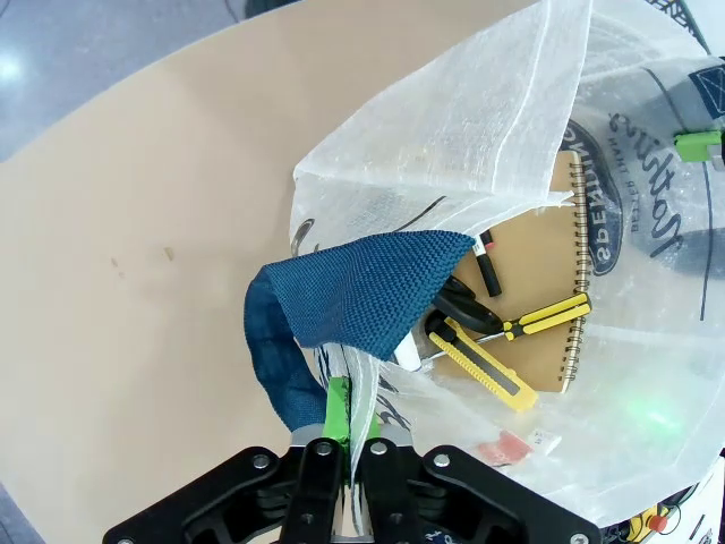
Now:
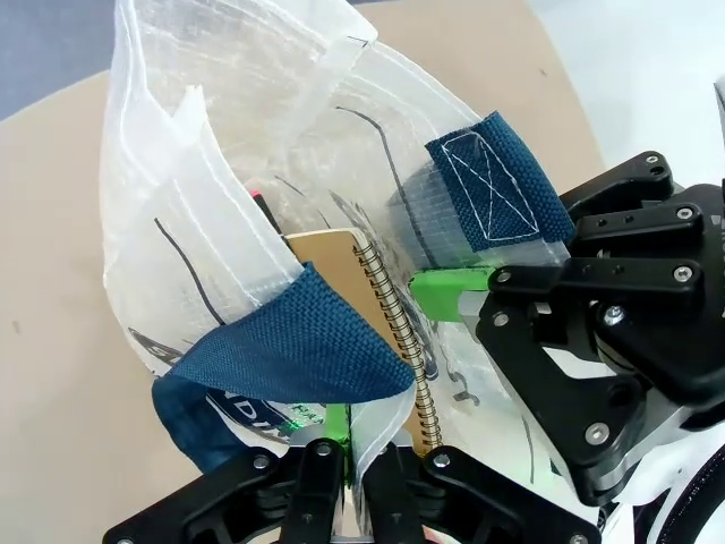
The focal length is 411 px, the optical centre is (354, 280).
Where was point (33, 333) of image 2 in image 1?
[189, 252]
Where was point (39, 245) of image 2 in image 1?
[195, 170]
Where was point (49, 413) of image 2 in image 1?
[202, 328]
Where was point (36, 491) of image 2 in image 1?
[179, 410]
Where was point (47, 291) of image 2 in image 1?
[204, 212]
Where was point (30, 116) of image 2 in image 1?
[174, 58]
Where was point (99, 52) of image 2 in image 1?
[194, 24]
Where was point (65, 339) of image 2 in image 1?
[223, 255]
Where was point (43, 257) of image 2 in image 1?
[200, 181]
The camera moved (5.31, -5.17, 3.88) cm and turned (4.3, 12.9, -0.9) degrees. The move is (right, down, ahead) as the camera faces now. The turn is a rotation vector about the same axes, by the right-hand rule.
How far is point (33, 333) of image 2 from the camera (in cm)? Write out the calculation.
Match in image 1: (189, 252)
Lens distortion: too large to triangulate
Depth by eye ≈ 28.8 cm
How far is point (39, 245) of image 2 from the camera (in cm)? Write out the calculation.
Match in image 1: (195, 170)
Lens distortion: too large to triangulate
Depth by eye ≈ 29.4 cm
